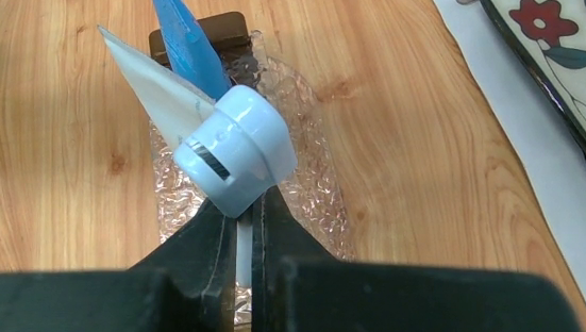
Taking depth into account, what's the distance between pixel 579,13 and pixel 535,40 (centimeters)? Roughly is fine. Digits only. -> 4
Which would the camera see as farther away: pixel 535,40 or pixel 135,328? -> pixel 535,40
What's the range from the camera to pixel 405,65 (centimeters)? Roughly is fine. Digits only. -> 34
Tell me how far into the scene pixel 518,10 sits, measured from the camera. Give it in centimeters. Roughly is fine. Digits only. -> 32
Tell me the distance between the camera and pixel 148,231. Give it in centimeters. Roughly is fine. Digits only. -> 31
Compute the depth of pixel 546,166 in camera coordinates. Give it in centimeters. Roughly is fine. Digits only. -> 31
How far away does pixel 579,13 sit from the point where this was shot (centimeters)? Roughly is fine. Digits only. -> 33
